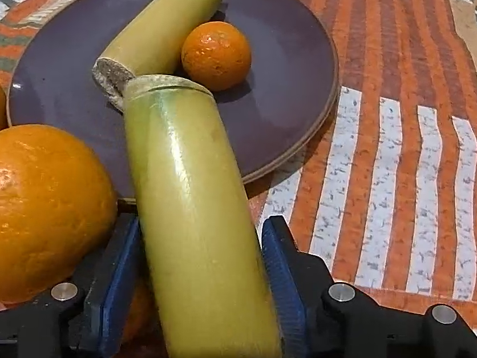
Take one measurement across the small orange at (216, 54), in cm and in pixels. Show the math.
True size ≈ 3.7 cm
Opposite edges: (187, 37), (248, 73)
Size in pixels = √((248 - 187)² + (73 - 37)²) = 71 px
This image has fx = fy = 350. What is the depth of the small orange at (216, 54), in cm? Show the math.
Distance from the camera = focal length · true size / size in pixels = 350 · 3.7 / 71 = 18.2 cm
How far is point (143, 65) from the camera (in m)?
0.17
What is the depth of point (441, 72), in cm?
19.3
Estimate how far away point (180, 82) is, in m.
0.12
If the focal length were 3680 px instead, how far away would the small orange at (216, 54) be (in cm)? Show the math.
Distance from the camera = focal length · true size / size in pixels = 3680 · 3.7 / 71 = 191.8 cm
